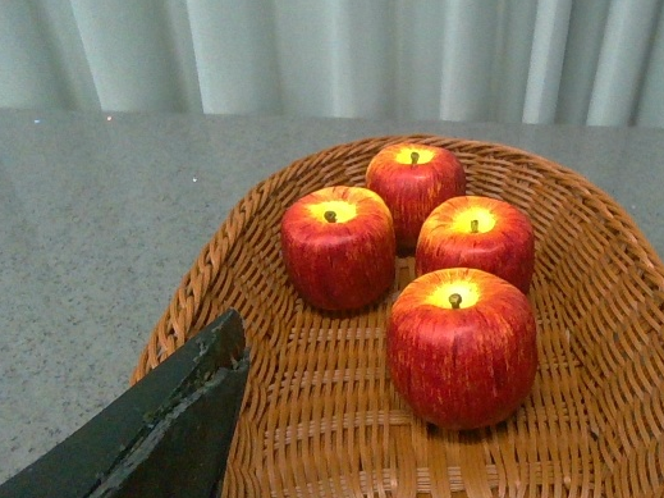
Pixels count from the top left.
Input: How far away from the fingertips is the apple at (462, 343)?
Output: Approx. 11.6 centimeters
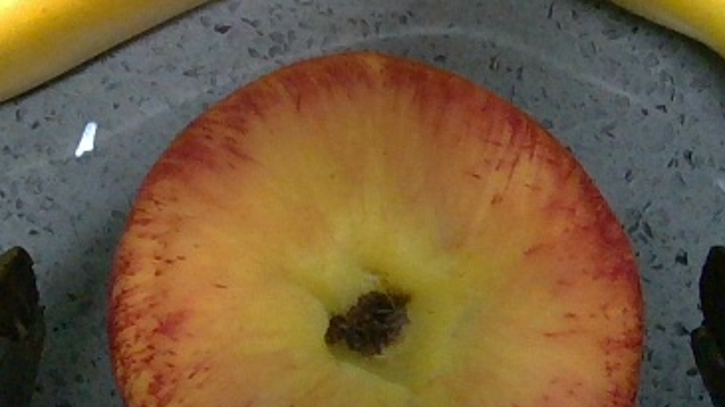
Input: How far away from the fingertips is the apple at (376, 300)?
Output: Approx. 1.7 centimeters
